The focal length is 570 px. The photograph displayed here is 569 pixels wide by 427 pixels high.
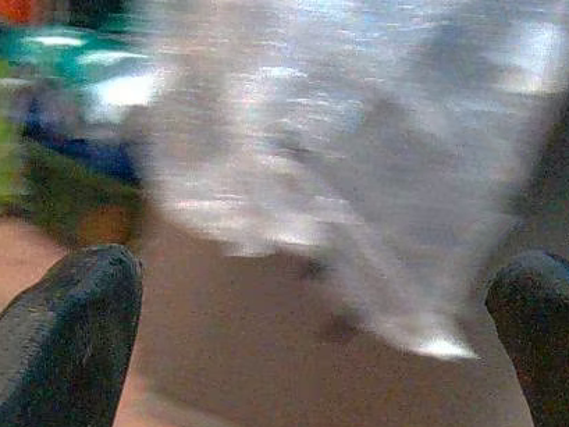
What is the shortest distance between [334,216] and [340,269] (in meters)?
0.05

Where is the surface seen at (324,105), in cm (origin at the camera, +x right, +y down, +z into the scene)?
(3.2, -8.5, 44.8)

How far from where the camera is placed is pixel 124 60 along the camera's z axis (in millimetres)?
838

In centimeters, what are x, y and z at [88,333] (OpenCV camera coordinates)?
(-2.6, 1.6, 7.5)

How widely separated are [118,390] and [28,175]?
1.03 meters

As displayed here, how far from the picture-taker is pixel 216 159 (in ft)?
1.82

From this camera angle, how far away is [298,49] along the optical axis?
43.8 centimetres

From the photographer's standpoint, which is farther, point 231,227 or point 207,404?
point 207,404

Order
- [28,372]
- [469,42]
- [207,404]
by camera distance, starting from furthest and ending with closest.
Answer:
1. [207,404]
2. [469,42]
3. [28,372]

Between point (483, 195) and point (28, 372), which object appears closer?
point (28, 372)

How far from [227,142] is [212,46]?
0.08 metres

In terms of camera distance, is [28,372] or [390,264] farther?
[390,264]

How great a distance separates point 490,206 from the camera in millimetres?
492

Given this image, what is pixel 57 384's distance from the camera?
0.216 ft

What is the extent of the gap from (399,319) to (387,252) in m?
0.07

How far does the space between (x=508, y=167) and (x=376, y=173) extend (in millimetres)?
110

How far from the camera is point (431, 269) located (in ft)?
1.67

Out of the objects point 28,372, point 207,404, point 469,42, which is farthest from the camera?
point 207,404

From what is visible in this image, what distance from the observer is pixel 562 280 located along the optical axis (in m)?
0.09

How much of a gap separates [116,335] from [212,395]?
781 millimetres

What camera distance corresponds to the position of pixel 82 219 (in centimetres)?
101.8

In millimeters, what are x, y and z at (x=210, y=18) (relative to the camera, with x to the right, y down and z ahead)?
(-59, -154, 453)

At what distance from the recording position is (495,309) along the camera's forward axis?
104 millimetres
